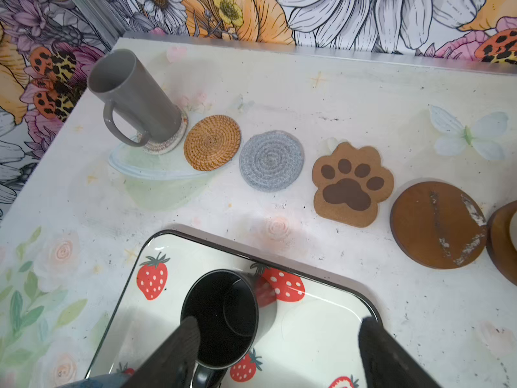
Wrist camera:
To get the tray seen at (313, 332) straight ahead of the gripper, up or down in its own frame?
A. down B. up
A.

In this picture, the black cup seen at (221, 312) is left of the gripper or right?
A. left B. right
A.

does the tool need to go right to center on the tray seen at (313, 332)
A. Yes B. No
A.

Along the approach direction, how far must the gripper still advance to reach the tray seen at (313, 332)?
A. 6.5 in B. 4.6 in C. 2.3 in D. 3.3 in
B.

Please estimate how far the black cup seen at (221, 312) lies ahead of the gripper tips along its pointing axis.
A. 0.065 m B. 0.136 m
B.

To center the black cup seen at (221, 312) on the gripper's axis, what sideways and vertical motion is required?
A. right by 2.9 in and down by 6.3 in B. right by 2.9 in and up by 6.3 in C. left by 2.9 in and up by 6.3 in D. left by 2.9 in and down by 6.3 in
D.

